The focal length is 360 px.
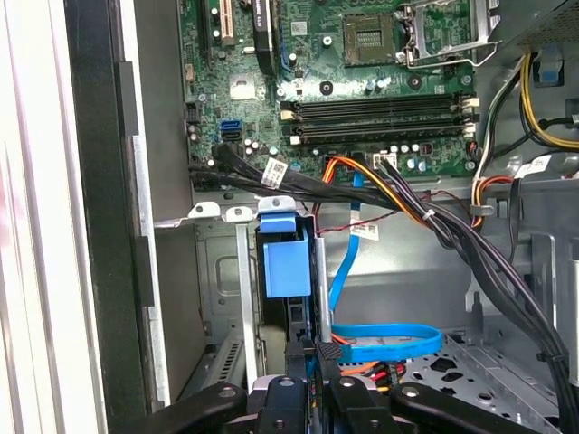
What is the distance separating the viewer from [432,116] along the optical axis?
300 mm

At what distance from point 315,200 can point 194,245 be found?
0.425ft

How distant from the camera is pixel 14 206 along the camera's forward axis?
0.332 metres

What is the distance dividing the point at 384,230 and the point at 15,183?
1.129 feet

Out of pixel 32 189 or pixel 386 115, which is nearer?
pixel 386 115

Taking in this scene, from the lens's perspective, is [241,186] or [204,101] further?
[204,101]

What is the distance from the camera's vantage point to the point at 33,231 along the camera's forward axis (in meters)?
0.333

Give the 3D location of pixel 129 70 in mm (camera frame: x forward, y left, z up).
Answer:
(155, 69, 66)

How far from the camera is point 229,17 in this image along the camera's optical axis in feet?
0.943

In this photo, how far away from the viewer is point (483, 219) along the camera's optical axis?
0.282 metres

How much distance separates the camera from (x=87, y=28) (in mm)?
149

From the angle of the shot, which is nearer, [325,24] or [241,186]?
[241,186]

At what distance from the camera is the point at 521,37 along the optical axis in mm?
257

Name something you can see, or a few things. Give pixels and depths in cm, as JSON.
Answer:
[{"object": "disk", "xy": [288, 262], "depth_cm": 17.0}]

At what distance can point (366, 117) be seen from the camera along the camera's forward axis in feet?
0.978

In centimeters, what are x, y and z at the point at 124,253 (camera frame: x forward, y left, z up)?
(15.4, 7.0, -1.4)

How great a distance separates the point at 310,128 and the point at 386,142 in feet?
0.211

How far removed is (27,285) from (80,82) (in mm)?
271
